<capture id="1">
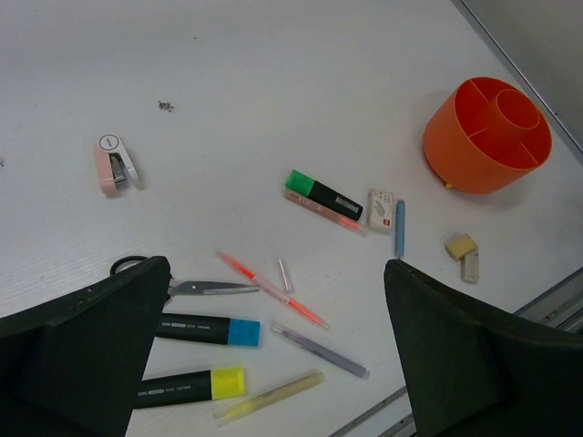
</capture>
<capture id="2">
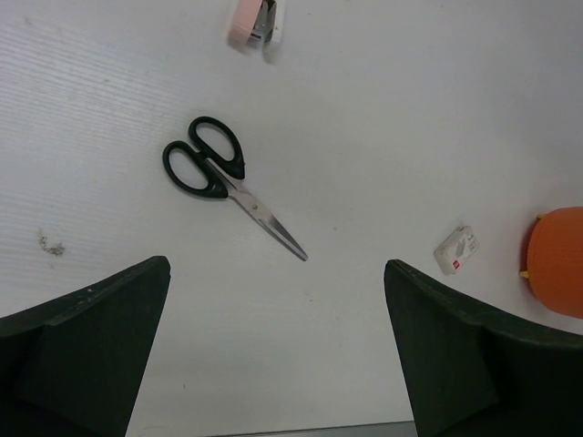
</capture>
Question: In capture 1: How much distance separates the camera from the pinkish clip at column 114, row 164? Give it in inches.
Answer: 15.7 inches

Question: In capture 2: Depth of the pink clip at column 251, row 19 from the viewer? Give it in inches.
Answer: 11.4 inches

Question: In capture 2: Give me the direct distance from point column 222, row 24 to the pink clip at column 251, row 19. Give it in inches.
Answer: 1.2 inches

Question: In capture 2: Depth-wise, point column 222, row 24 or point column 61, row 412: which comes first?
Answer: point column 61, row 412

